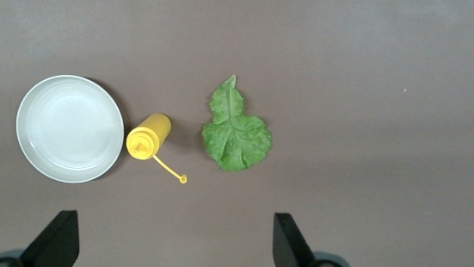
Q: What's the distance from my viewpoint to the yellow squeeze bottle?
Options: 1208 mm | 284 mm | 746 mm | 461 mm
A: 461 mm
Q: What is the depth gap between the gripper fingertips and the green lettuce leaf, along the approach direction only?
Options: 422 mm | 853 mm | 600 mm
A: 422 mm
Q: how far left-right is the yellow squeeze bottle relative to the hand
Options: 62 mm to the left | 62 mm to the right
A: 62 mm to the left
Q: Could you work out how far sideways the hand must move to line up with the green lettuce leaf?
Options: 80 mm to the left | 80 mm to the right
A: 80 mm to the right
